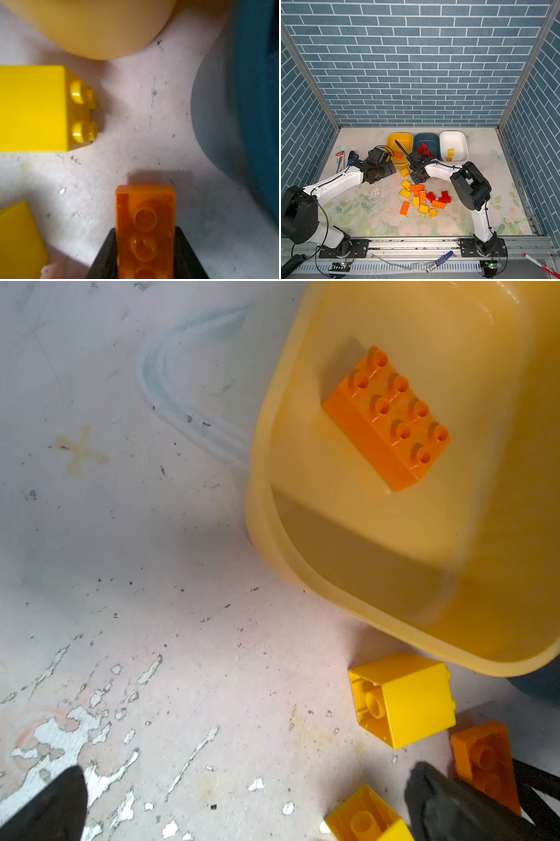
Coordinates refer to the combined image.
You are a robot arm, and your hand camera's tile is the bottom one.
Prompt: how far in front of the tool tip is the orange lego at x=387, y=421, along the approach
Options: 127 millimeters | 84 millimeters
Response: 127 millimeters

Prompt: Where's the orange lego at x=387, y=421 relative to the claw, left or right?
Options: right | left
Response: right

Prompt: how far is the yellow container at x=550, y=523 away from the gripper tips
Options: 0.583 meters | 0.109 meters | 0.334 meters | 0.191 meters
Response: 0.191 meters

